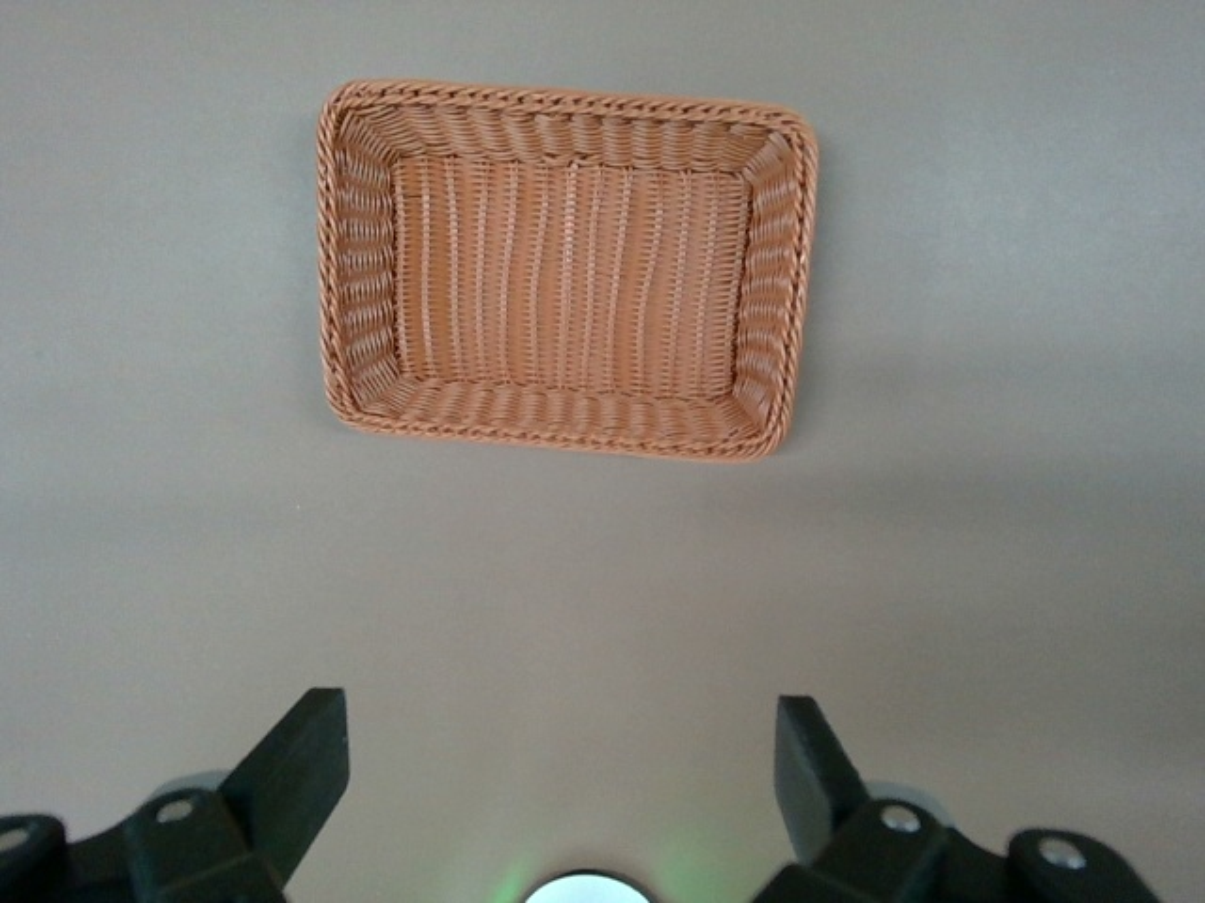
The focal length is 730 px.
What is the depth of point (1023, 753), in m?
0.645
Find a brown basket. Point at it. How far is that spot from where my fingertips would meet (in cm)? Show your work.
Where the fingertips would meet: pixel (562, 735), depth ~ 16.4 cm
Brown basket: pixel (558, 268), depth ~ 56.9 cm
Forward = object depth - fingertip depth = 56.9 - 16.4 = 40.5 cm
Right of the fingertips ~ -2.9 cm
Down from the fingertips ~ -21.2 cm
Total distance = sqrt(forward**2 + right**2 + down**2) = sqrt(40.5**2 + (-2.9)**2 + (-21.2)**2) = 45.8 cm
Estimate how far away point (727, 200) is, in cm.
55.1
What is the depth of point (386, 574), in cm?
63.7
